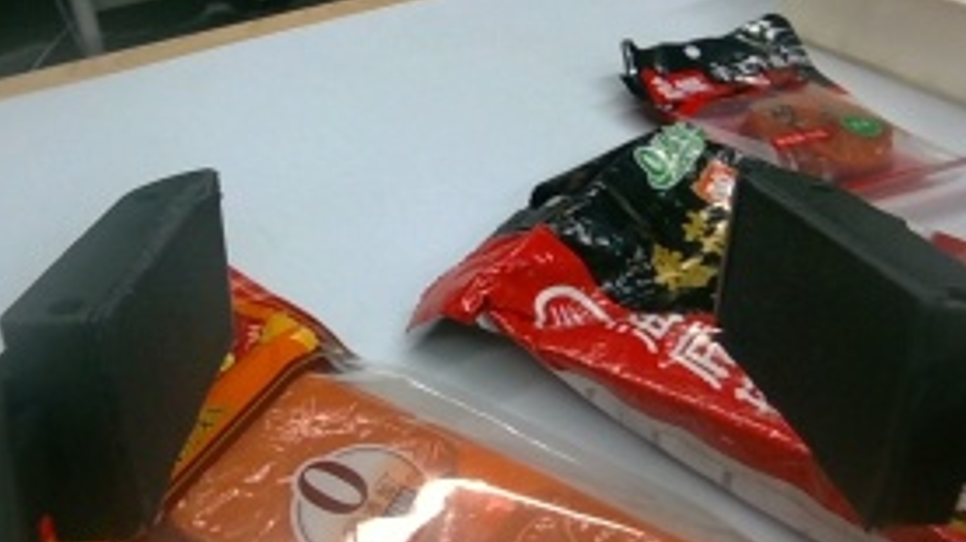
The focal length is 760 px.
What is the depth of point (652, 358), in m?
0.213
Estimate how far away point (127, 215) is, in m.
0.091
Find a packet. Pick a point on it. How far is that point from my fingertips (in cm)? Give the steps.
Where the fingertips would meet: pixel (463, 212), depth ≈ 10.8 cm
Packet: pixel (736, 82), depth ≈ 39.2 cm
Ahead = object depth − fingertip depth = 39.2 − 10.8 = 28.4 cm
Right of the fingertips ≈ 15.4 cm
Down from the fingertips ≈ -8.0 cm
Straight-line distance = √(ahead² + right² + down²) = √(28.4² + 15.4² + (-8.0)²) = 33.3 cm
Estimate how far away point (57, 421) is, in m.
0.072
